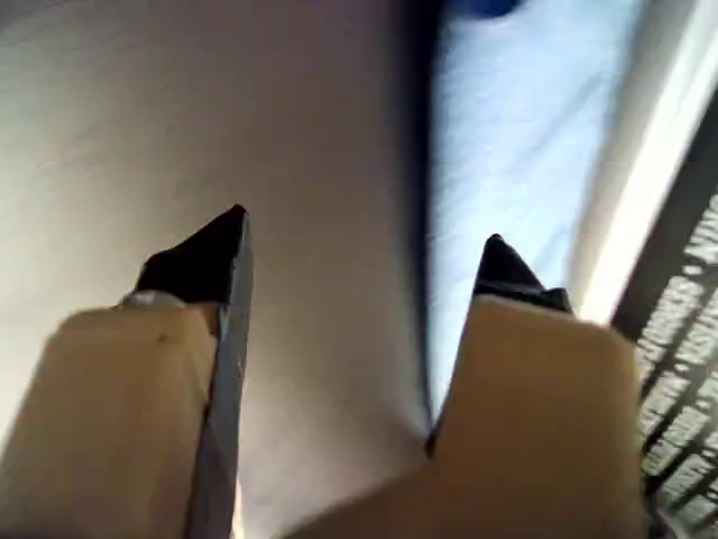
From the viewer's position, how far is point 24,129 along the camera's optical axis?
0.531 feet

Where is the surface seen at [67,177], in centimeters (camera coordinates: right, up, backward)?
(-8.1, 3.1, -17.8)

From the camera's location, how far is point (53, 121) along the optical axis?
165 mm

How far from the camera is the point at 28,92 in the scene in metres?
0.16

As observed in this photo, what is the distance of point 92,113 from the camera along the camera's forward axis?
0.561ft

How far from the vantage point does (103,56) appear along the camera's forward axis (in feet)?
0.54

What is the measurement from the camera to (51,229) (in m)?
0.18

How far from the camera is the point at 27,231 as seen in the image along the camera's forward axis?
0.591 ft

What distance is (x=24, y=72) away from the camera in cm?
15.6

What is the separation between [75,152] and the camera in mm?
175
